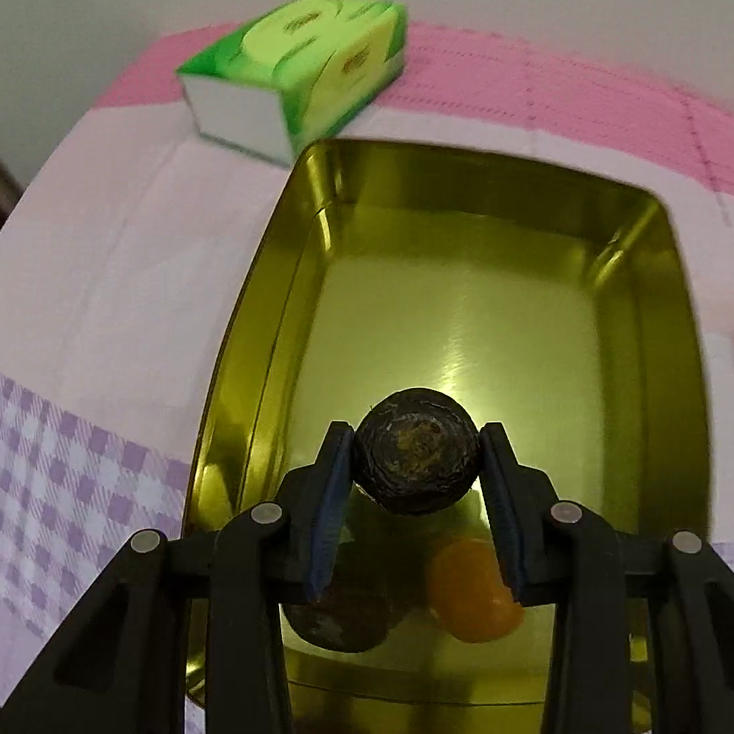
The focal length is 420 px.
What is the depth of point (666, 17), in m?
0.25
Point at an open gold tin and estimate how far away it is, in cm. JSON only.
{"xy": [642, 247], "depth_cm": 19.0}
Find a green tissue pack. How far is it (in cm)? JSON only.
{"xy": [297, 71], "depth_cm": 18.4}
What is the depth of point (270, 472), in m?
0.16
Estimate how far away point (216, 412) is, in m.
0.12
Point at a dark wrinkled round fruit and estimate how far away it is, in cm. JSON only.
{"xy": [416, 449], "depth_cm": 10.6}
